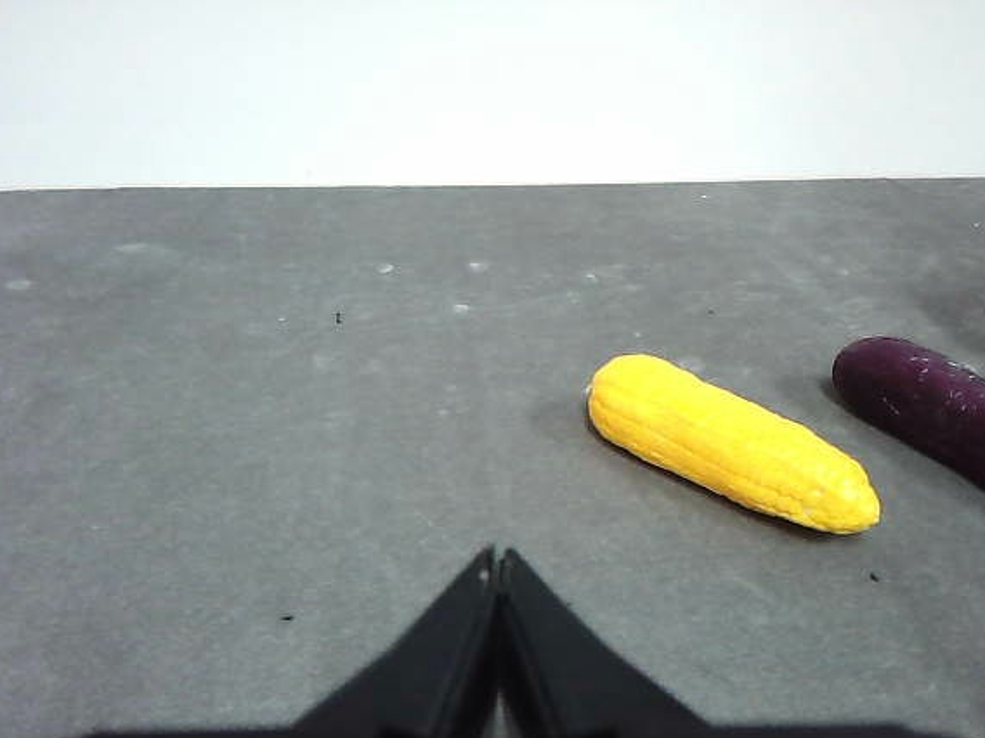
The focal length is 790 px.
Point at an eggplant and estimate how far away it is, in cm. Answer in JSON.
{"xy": [944, 414], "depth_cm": 35.8}
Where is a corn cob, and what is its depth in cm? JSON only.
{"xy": [730, 442], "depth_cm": 32.4}
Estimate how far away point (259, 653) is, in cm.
26.4
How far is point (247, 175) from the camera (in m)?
0.70
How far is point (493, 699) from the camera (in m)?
0.12
